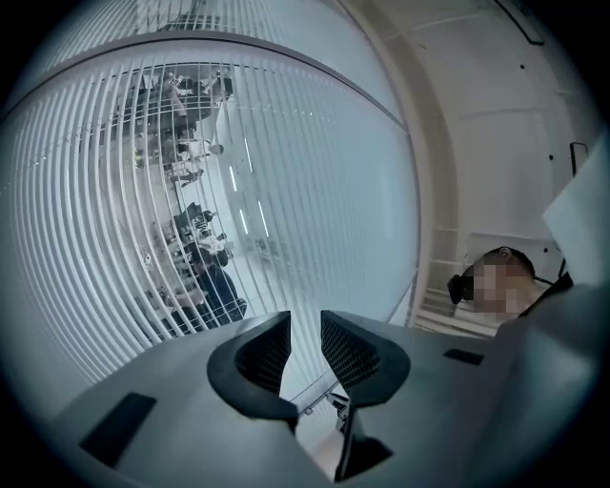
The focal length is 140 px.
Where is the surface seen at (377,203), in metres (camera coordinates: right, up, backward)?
(0.261, 0.147, -0.485)

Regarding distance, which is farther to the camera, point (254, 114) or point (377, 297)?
point (377, 297)

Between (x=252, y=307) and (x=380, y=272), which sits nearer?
(x=252, y=307)

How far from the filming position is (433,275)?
5.643 ft

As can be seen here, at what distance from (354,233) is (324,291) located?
18.1cm

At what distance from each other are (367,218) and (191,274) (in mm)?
470

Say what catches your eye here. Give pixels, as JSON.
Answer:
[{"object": "slats", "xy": [113, 210]}]

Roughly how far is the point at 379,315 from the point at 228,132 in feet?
2.782

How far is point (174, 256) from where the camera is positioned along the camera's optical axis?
0.158 metres

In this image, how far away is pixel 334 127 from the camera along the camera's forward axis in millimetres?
320

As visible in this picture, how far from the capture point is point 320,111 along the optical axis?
0.288 metres

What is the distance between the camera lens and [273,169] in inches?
9.27

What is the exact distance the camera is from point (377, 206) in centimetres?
48.5

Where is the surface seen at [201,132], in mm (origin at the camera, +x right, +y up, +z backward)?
(-158, 167, -155)

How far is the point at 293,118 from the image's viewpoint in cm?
24.6

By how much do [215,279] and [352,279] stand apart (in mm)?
359

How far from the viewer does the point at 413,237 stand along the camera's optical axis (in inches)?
34.82

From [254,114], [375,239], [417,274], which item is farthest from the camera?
[417,274]
